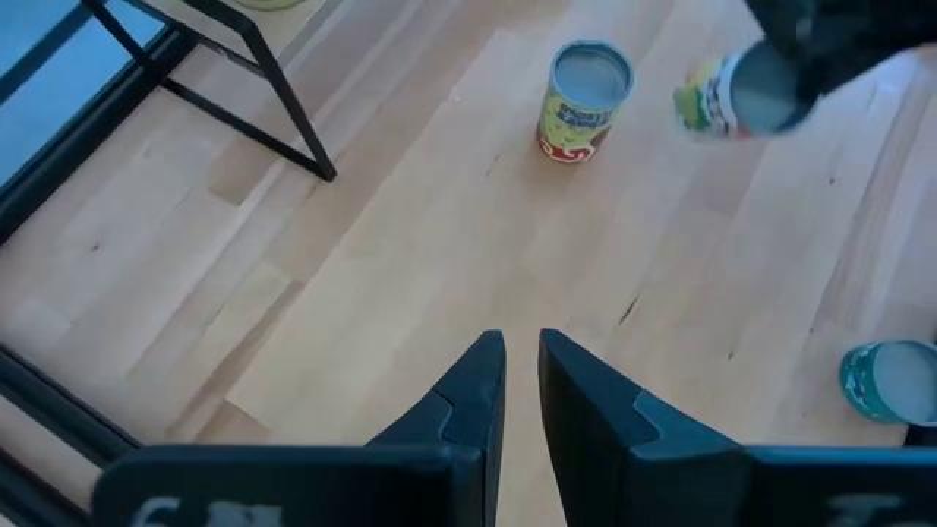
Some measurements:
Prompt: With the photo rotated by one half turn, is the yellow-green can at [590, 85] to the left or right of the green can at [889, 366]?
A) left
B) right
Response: B) right

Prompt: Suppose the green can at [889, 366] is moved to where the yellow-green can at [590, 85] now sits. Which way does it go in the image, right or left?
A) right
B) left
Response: B) left

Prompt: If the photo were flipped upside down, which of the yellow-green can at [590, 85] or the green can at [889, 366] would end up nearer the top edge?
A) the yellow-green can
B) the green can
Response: B) the green can

